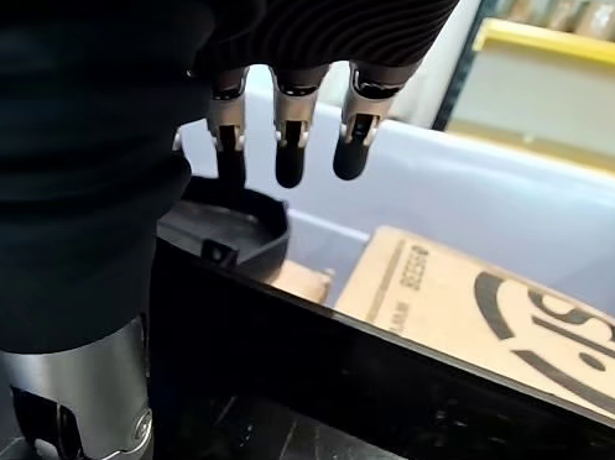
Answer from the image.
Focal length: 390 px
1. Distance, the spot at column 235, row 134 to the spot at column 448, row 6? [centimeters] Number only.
10.5
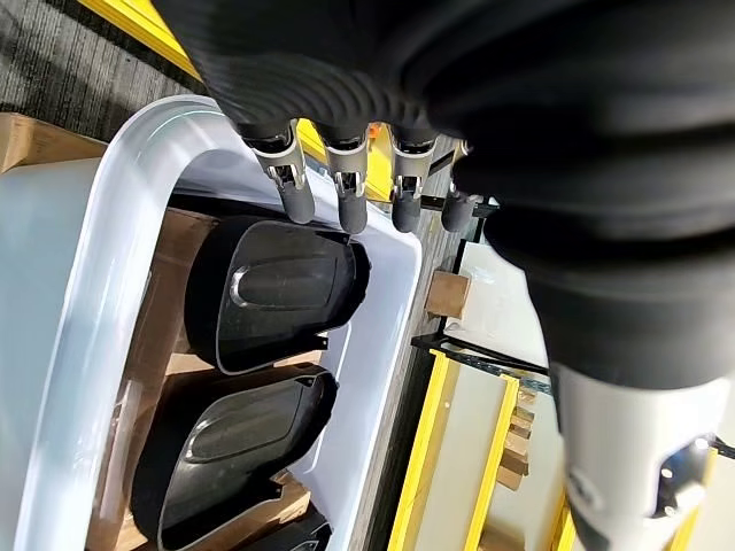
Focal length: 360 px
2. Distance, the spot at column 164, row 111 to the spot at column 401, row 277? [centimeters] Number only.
36.3
